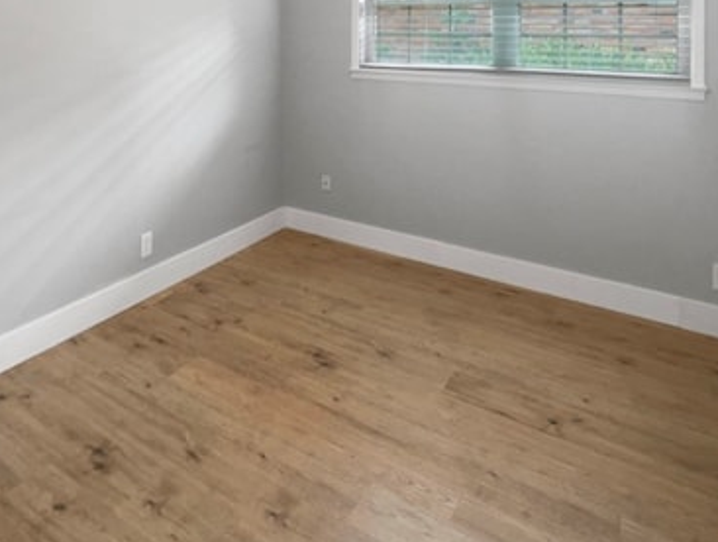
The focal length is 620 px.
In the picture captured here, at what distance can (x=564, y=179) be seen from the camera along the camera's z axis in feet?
11.7

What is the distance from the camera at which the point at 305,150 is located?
172 inches

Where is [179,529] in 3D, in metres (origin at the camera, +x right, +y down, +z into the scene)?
(-0.55, 0.77, 1.90)

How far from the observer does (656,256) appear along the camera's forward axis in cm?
342

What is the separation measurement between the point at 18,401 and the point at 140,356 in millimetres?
559

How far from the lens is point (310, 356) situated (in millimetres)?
2939

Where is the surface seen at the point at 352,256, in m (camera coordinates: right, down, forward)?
(-0.07, -0.11, 4.15)

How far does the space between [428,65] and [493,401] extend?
213cm

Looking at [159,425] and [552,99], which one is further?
[552,99]

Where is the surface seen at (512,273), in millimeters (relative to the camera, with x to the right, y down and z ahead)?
(875, -2, 3837)

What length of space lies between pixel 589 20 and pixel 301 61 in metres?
1.81

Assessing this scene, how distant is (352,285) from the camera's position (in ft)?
12.2

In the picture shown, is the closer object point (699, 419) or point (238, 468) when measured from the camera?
point (238, 468)

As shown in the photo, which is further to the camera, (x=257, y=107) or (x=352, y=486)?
(x=257, y=107)

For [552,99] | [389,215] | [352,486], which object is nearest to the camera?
[352,486]

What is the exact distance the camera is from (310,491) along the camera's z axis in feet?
6.93

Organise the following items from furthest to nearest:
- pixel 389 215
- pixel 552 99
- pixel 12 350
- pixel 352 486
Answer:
pixel 389 215, pixel 552 99, pixel 12 350, pixel 352 486

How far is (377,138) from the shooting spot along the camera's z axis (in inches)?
160

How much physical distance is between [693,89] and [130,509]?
3.03 metres

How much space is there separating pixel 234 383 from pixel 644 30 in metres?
2.67

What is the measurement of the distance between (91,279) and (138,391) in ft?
2.53

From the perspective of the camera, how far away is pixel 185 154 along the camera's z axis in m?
3.48

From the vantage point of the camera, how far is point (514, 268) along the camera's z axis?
3827mm
